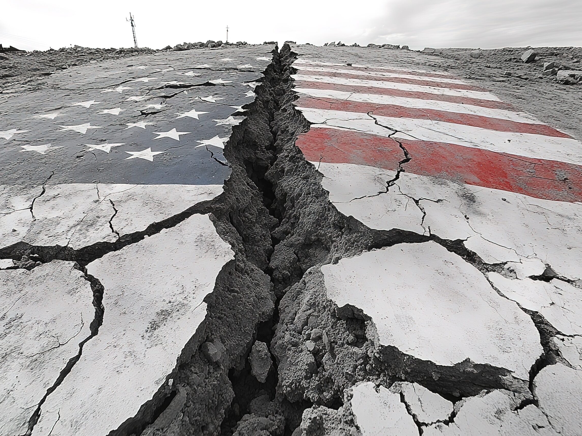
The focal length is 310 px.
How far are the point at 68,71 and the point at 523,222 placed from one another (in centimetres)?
585

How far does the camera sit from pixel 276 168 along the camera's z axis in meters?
2.17

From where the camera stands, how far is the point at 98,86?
363 cm

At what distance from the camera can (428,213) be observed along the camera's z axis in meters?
1.58

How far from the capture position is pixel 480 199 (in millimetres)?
1745

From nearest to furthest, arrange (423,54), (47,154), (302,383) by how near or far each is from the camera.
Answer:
1. (302,383)
2. (47,154)
3. (423,54)

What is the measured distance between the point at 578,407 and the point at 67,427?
49.8 inches

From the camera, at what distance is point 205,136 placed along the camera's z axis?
87.8 inches

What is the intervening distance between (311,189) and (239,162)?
0.60 meters

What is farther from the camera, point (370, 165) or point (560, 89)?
point (560, 89)

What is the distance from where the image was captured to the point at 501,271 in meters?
1.27

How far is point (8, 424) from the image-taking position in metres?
0.71

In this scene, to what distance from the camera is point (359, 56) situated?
6.12 m

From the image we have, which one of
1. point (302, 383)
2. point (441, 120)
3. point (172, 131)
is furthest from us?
point (441, 120)

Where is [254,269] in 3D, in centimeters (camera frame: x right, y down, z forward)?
(-17, 23, 138)

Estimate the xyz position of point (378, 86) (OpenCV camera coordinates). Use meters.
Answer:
(1.08, -1.64, 3.96)

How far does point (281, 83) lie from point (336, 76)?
89 centimetres

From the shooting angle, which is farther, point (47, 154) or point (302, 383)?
point (47, 154)

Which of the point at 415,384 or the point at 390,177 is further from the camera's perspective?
the point at 390,177

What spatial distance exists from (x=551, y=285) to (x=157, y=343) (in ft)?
4.62

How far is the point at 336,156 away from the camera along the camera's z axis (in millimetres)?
2095

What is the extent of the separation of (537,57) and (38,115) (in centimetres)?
696

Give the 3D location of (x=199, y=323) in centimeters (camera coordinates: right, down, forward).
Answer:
(-29, 34, 98)
